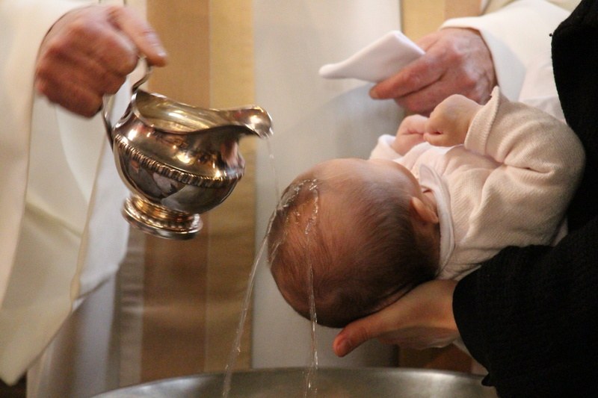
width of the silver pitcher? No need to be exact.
0.10 m
